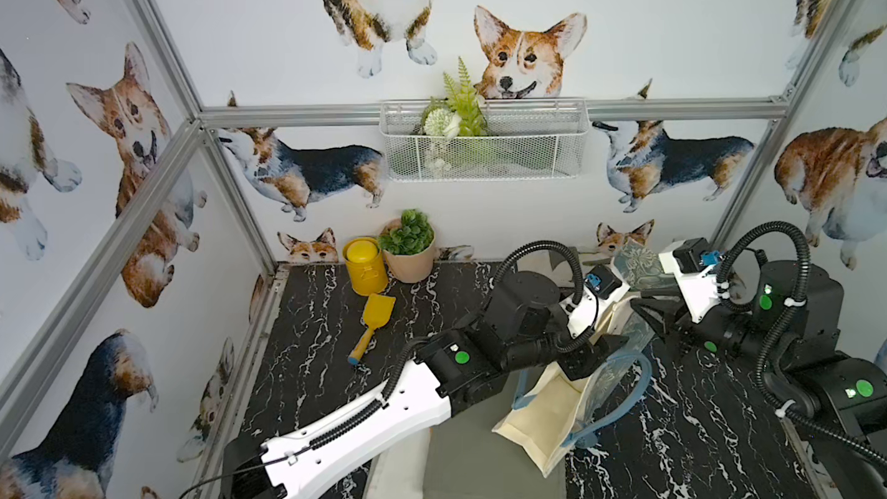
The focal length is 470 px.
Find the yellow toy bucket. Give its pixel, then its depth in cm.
(368, 277), 111.1 cm
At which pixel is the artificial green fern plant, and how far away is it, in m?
(454, 125), 0.831 m
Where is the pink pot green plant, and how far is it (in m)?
(407, 242), 1.088 m
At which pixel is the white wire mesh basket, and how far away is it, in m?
(529, 139), 0.860 m
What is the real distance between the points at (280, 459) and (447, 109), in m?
0.66
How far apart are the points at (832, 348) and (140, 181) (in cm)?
100.7
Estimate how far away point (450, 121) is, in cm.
83.4
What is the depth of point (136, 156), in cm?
77.8
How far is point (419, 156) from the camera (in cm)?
88.6
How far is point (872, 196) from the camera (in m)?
0.79
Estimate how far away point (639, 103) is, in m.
0.96
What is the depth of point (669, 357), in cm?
104.2
